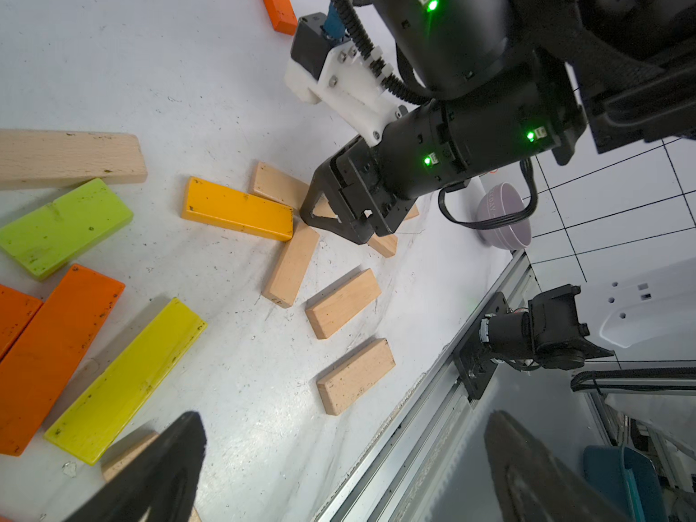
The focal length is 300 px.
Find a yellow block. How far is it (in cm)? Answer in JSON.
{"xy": [124, 383], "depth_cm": 17.7}
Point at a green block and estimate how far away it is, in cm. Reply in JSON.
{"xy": [62, 226], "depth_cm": 17.7}
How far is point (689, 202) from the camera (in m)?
0.495
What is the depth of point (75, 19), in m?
0.221
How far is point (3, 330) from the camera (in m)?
0.153
